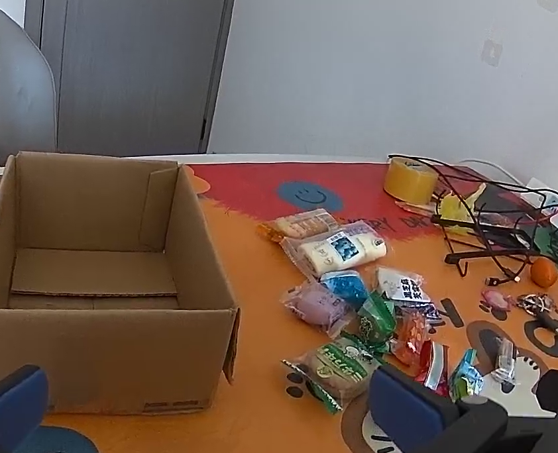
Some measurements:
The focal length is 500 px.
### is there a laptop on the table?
No, no laptop there.

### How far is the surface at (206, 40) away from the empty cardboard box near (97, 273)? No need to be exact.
About 1835 millimetres

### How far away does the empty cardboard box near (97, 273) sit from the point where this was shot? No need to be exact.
About 410 millimetres

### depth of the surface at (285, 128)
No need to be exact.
About 1740 millimetres

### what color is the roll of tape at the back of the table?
The roll of tape is yellow.

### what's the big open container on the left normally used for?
Packing, storing or shipping things.

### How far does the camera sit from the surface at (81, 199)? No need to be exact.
About 406 millimetres

